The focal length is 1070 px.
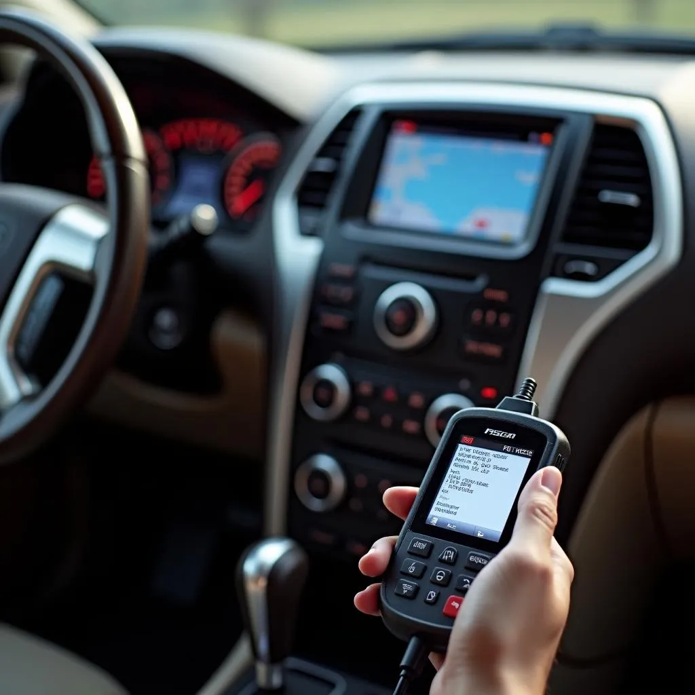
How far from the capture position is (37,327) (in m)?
1.19

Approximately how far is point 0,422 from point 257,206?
0.55 meters

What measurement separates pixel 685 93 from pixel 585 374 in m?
0.35

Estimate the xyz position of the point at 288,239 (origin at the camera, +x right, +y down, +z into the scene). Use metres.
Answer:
(-0.08, -0.14, 1.40)

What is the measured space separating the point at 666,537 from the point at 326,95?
74 centimetres

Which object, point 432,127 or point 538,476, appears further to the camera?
point 432,127

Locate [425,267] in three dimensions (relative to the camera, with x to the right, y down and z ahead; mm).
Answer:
(93, -96, 1276)

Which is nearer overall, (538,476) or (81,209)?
(538,476)

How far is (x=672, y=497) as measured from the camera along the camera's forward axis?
1264mm

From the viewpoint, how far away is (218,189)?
1564 millimetres

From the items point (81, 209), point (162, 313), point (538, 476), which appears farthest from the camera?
point (162, 313)

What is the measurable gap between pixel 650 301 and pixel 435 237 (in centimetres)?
27

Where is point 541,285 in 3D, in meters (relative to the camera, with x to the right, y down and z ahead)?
(0.22, -0.07, 1.19)

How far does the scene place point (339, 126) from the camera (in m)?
1.43

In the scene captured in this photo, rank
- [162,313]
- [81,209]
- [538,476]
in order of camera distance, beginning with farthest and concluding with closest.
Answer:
[162,313]
[81,209]
[538,476]

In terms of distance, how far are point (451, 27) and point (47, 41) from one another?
0.80 metres

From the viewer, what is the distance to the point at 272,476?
4.60 ft

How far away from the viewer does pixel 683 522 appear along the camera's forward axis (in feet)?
4.25

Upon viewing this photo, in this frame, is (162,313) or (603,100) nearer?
(603,100)

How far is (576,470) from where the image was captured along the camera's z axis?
1.18m

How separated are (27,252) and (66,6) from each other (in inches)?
34.4

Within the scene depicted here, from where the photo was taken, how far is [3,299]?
116 centimetres

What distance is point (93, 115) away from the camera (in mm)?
1116
